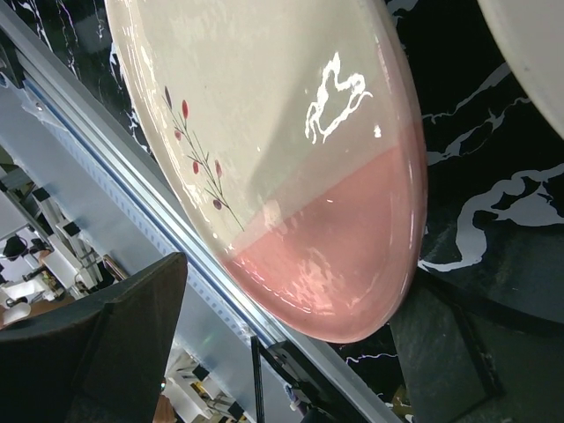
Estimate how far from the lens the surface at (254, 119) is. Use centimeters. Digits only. 15.8
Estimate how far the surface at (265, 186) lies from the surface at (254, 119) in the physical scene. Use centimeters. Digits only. 3.3
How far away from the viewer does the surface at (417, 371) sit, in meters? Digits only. 0.107
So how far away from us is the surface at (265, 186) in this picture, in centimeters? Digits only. 17.2
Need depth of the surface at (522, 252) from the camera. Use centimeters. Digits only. 12.7
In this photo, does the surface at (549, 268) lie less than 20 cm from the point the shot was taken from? yes
